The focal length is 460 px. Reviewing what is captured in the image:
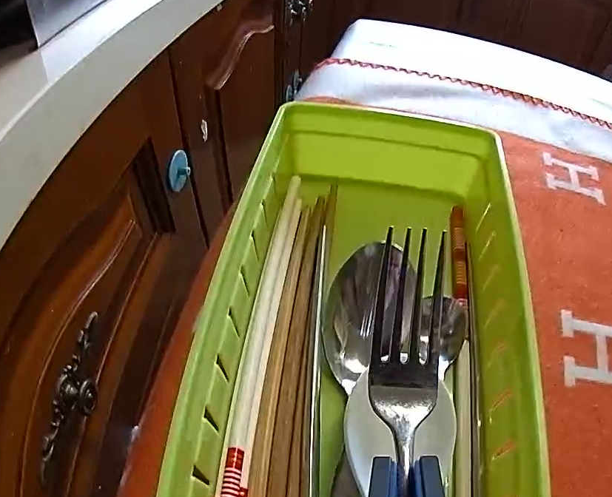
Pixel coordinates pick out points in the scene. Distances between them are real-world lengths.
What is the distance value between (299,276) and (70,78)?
0.15 metres

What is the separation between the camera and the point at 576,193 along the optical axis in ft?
0.89

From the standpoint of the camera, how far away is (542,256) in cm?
23.1

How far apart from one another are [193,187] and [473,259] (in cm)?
30.3

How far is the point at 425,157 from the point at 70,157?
20.0 cm

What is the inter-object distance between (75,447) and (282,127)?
23.2 cm

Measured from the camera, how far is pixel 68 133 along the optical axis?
20.0 centimetres

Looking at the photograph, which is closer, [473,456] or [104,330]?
[473,456]

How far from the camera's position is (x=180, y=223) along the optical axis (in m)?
0.42

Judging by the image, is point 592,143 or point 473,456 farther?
point 592,143

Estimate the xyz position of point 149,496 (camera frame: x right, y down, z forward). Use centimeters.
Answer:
(-6.5, 9.0, 14.9)

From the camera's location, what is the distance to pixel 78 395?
0.803 ft

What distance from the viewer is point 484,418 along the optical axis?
16.0 cm

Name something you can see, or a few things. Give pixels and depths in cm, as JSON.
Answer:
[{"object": "fork", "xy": [403, 329], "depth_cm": 17.1}, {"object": "spoons", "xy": [357, 314], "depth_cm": 17.8}]

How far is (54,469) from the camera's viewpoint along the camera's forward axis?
22.2 centimetres

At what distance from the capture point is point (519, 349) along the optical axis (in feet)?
0.48

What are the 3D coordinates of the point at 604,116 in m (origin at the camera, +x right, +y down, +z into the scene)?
(0.277, -0.148, 0.364)

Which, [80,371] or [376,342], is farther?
[80,371]
